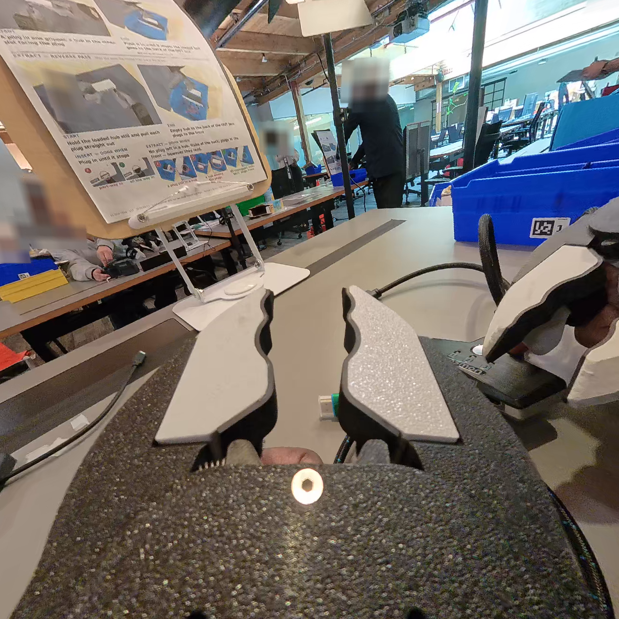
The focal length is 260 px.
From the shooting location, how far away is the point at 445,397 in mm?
71

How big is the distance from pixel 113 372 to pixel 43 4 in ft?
1.58

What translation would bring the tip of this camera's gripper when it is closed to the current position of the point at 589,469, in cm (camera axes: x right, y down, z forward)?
(16.0, 10.1, 0.4)

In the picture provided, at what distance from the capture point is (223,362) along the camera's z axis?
8.3cm

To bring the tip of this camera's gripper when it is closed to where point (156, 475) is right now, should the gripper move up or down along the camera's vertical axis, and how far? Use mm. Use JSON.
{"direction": "down", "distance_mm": 45}

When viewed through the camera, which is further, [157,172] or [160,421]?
[157,172]

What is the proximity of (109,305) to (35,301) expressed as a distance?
37.7cm

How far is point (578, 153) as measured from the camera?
1.470 ft

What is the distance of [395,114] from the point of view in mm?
1983

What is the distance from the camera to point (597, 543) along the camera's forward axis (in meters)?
0.12

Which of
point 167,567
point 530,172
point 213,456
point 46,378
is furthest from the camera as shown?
point 530,172

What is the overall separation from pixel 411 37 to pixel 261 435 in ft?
23.33

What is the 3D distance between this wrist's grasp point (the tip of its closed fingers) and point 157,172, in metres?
0.39

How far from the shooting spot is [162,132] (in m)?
0.39

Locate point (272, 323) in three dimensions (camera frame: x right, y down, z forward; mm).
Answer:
(-51, 19, 362)

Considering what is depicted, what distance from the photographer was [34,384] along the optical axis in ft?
1.15

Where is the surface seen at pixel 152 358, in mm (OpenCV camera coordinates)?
(-211, 65, 350)

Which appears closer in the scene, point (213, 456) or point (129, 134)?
point (213, 456)

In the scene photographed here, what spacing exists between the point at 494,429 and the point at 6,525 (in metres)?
0.33

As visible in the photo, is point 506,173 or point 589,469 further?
point 506,173

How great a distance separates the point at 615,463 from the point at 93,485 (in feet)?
0.80

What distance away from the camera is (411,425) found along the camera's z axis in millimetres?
65

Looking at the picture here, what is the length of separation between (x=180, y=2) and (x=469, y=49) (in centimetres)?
502.9

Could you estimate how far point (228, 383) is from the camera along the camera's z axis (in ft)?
0.25

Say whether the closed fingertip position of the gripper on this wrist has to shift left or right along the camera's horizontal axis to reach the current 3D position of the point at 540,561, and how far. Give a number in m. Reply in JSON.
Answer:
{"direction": "right", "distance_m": 0.040}

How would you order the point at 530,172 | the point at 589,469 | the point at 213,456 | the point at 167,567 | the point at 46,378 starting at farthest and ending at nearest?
the point at 530,172
the point at 46,378
the point at 589,469
the point at 213,456
the point at 167,567

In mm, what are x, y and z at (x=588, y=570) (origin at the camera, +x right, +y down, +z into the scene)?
(115, 107, 107)
